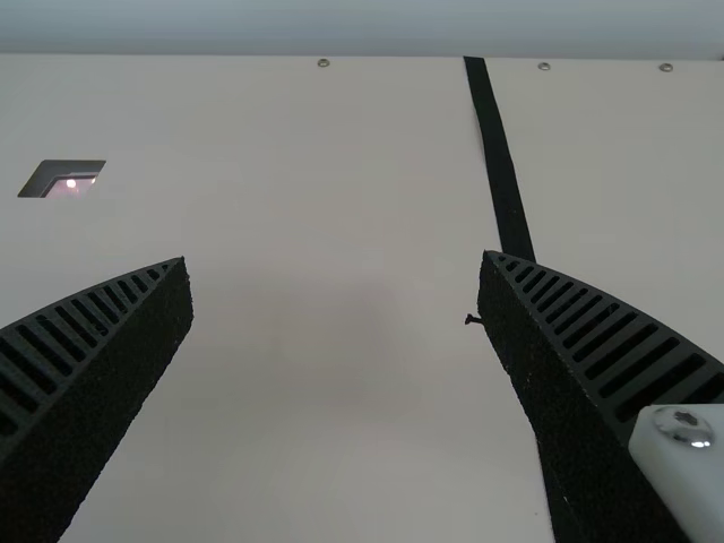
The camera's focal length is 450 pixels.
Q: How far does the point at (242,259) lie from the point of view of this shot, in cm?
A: Its depth is about 34.4 cm.
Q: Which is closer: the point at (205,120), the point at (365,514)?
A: The point at (365,514) is in front.
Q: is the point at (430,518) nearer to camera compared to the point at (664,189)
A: yep
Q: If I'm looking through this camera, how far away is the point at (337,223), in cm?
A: 36.6 cm from the camera.
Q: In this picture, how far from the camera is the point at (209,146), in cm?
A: Approximately 42.7 cm.
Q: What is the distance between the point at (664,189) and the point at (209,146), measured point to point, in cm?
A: approx 41.9 cm
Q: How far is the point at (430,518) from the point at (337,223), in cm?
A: About 22.3 cm apart.
